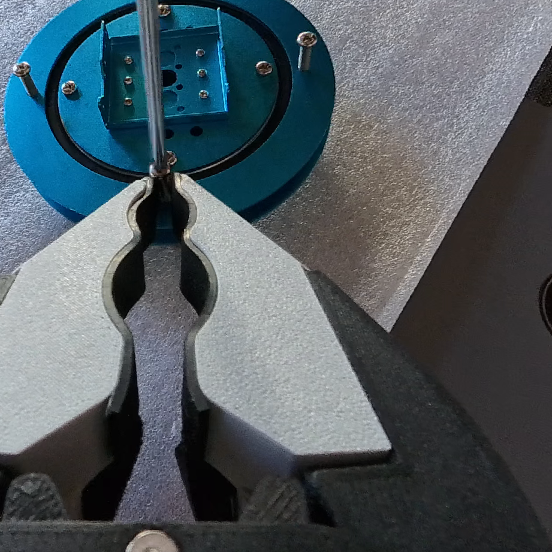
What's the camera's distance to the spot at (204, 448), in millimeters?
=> Roughly 80 mm.
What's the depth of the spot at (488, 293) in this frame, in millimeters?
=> Roughly 180 mm.
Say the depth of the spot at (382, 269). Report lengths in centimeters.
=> Roughly 17.7 cm.
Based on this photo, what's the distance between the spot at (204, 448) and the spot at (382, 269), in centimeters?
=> Roughly 11.2 cm.
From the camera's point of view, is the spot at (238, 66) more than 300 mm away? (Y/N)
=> N.
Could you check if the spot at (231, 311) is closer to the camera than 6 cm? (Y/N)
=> N.
